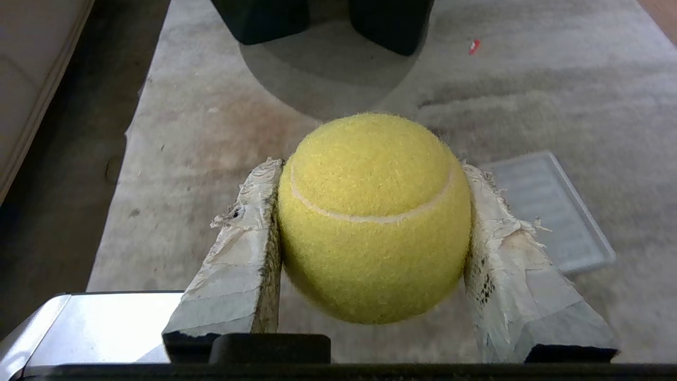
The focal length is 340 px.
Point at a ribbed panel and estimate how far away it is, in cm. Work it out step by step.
Pixel: (550, 211)
Endpoints: (514, 157), (592, 269)
Size in pixels = √((592 - 514)² + (269 - 157)²) = 136 px
Real size ≈ 27.6 cm
Distance from the camera = focal length × real size / size in pixels = 340 × 27.6 / 136 = 69.0 cm
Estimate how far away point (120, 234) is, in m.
0.797
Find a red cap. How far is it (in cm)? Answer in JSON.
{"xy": [474, 47], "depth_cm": 96.6}
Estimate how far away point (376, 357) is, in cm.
61.6
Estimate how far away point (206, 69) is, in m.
1.030
